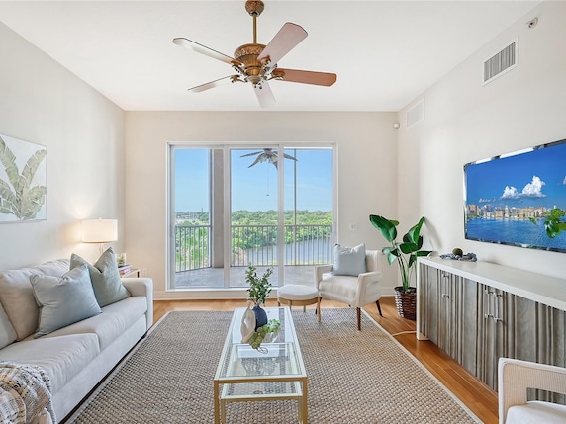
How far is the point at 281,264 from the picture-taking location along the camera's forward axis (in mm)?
4885

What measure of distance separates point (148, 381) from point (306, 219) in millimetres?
3124

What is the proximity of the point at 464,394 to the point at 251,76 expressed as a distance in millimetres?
2739

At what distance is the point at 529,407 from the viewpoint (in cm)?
144

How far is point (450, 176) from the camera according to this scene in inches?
137

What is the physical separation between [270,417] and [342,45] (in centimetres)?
303

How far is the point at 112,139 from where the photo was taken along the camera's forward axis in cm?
423

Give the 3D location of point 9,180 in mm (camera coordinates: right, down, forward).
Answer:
(-2233, -258, 2455)

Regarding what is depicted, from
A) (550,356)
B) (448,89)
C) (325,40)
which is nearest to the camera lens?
(550,356)

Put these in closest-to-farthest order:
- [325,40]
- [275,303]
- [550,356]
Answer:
1. [550,356]
2. [325,40]
3. [275,303]

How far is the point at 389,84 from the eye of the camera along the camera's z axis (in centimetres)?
377

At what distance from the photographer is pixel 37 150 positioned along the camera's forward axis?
2.77m

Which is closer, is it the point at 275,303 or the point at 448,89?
the point at 448,89

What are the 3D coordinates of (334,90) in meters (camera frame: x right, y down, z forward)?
(0.65, -1.53, 3.93)

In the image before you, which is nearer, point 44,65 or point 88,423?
point 88,423

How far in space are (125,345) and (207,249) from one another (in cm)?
228

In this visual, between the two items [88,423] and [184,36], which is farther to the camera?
[184,36]

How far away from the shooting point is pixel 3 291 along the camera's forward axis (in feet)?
6.92

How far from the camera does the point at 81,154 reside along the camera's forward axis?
3517 mm

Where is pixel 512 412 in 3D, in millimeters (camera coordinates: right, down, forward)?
(1035, 910, 1453)

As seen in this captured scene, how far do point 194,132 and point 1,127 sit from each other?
8.22 feet

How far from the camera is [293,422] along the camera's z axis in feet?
6.47

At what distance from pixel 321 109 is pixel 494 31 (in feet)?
7.62
